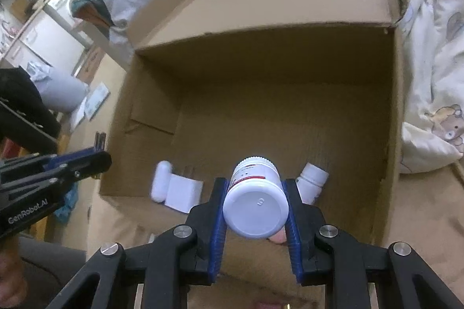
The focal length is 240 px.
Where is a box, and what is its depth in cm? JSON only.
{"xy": [278, 72], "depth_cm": 25.6}
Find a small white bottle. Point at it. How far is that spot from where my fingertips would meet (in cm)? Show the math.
Where the fingertips would meet: pixel (258, 192), depth: about 12.9 cm
Small white bottle: pixel (312, 177), depth: about 21.3 cm
Ahead = object depth - fingertip depth = 21.3 - 12.9 = 8.4 cm
Right of the fingertips: about 4.9 cm
Down from the fingertips: about 1.1 cm
Distance = sqrt(ahead^2 + right^2 + down^2) = sqrt(8.4^2 + 4.9^2 + 1.1^2) = 9.8 cm
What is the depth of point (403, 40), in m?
0.218
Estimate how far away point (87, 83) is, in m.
1.782
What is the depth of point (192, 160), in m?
0.307
